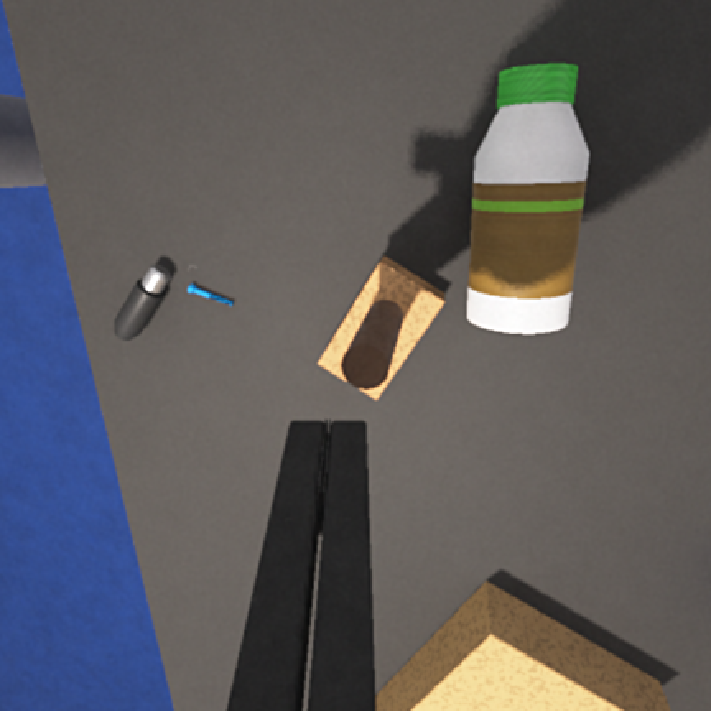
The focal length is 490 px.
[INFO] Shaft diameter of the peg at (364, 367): 19 mm
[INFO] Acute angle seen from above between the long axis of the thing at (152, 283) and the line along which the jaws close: 52 deg
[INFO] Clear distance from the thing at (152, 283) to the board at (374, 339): 96 mm
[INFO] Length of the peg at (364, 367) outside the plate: 67 mm
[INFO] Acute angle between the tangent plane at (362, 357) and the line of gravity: 90 deg
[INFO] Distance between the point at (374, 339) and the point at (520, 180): 85 mm
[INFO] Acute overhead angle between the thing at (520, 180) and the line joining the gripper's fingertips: 88 deg
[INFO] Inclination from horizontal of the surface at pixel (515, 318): 8 deg
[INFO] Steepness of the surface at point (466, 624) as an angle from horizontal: 90 deg
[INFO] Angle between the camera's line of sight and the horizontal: 66 deg
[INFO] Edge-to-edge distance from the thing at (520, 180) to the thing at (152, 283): 164 mm
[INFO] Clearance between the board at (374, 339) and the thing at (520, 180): 11 mm
